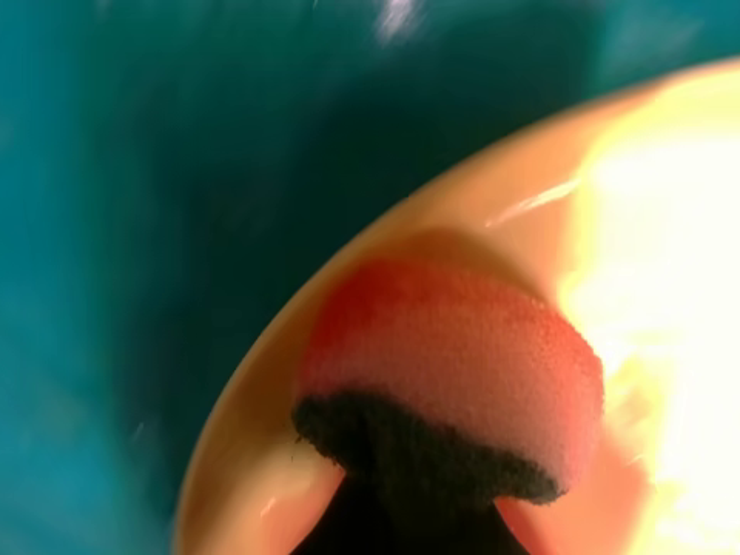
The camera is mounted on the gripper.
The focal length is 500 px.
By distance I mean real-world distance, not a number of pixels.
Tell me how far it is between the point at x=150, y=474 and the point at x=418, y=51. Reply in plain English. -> A straight line from the point at x=150, y=474 to the point at x=418, y=51 would be 9.8 cm long.
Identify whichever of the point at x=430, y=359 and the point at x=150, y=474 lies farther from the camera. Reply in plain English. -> When the point at x=430, y=359 and the point at x=150, y=474 are compared by camera distance, the farther is the point at x=150, y=474.
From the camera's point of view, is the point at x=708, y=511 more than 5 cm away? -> yes
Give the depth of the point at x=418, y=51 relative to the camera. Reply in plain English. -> The point at x=418, y=51 appears at a camera distance of 7.4 cm.
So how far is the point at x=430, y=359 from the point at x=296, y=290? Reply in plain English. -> The distance separating the point at x=430, y=359 and the point at x=296, y=290 is roughly 3.2 cm.
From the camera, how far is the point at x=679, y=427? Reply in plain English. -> Relative to the camera, the point at x=679, y=427 sits at a depth of 9.1 cm.
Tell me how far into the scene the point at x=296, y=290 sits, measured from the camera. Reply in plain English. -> The z-distance from the camera to the point at x=296, y=290 is 9.0 cm.
